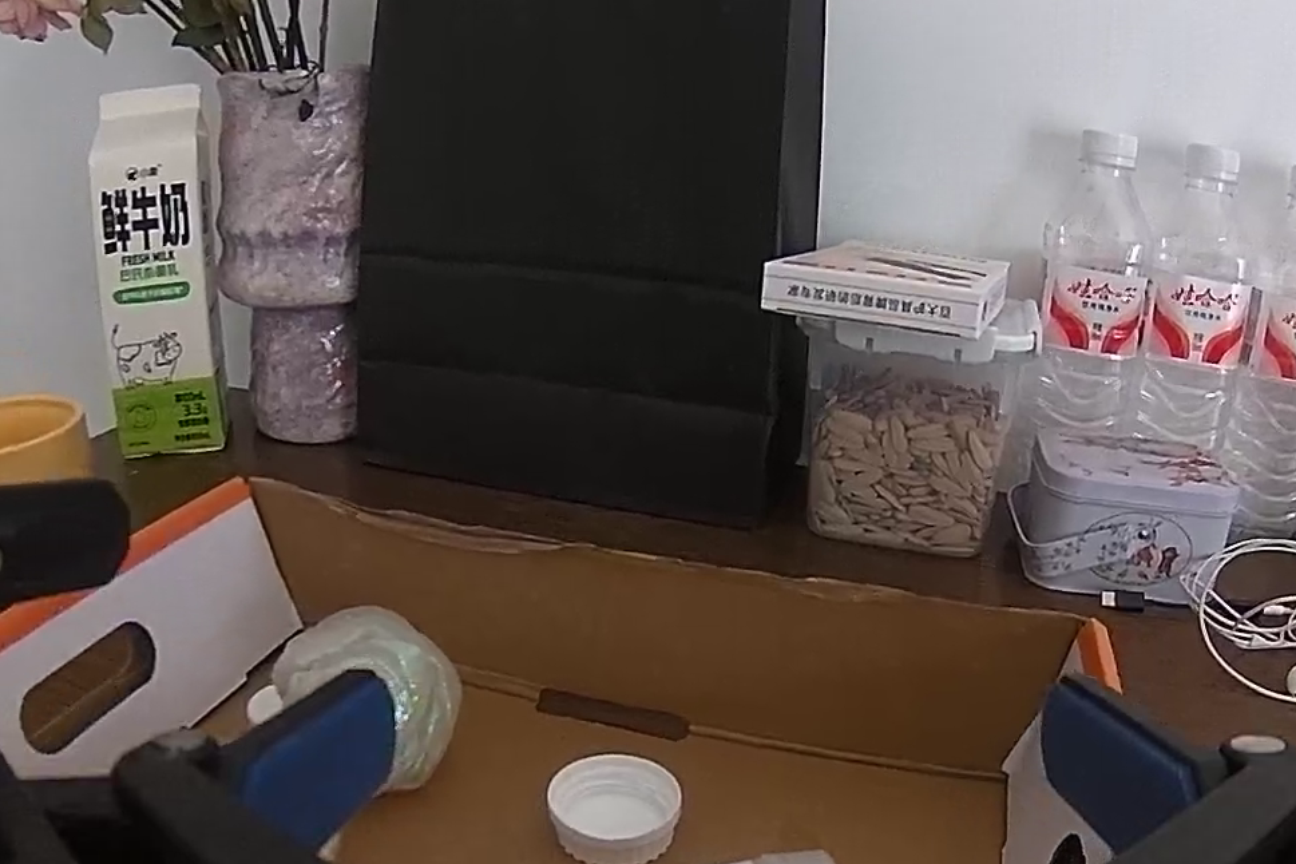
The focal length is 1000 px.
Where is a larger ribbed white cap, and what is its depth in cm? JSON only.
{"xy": [610, 807], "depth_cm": 29.4}
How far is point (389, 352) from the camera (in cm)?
57.5
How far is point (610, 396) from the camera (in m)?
0.539
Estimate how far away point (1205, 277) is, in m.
0.505
